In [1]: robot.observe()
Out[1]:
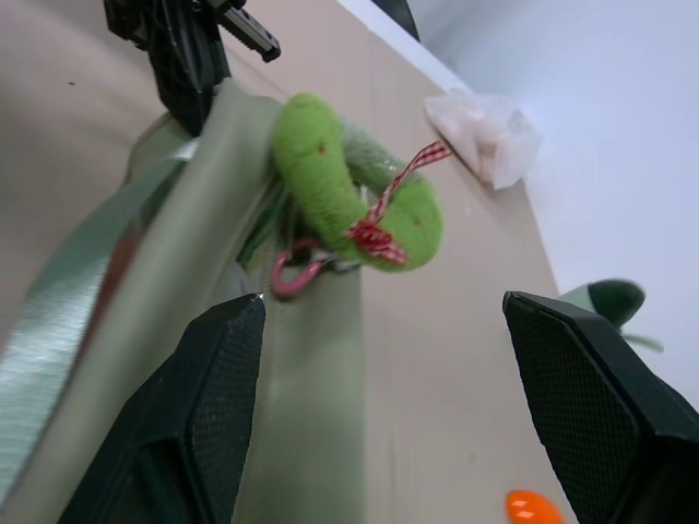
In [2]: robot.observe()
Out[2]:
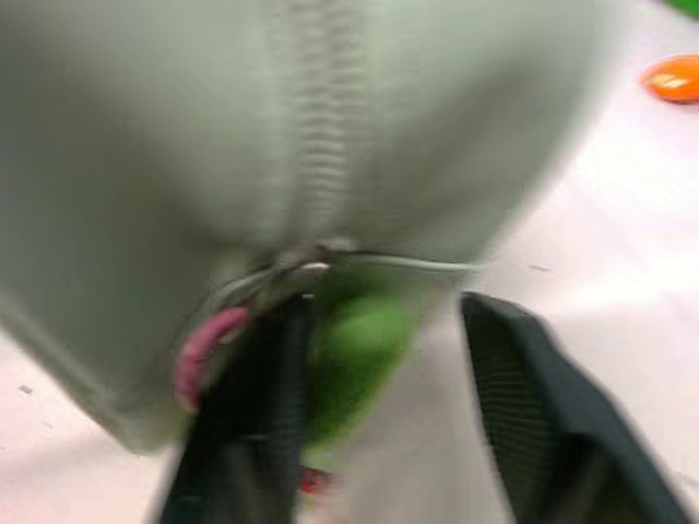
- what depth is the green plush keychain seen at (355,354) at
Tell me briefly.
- Approximately 84 millimetres.
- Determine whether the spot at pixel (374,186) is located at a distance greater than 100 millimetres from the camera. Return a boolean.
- false
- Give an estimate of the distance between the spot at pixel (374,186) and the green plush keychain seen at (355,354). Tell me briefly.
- 32 millimetres
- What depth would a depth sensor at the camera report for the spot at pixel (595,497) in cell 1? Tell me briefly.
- Roughly 67 millimetres from the viewpoint.
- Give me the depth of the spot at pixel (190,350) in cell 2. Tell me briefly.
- Looks like 81 millimetres.
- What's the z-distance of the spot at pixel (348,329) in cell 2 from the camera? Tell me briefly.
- The depth is 82 millimetres.
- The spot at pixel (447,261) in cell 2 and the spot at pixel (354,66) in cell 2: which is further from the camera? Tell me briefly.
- The spot at pixel (447,261) in cell 2, I'd say.
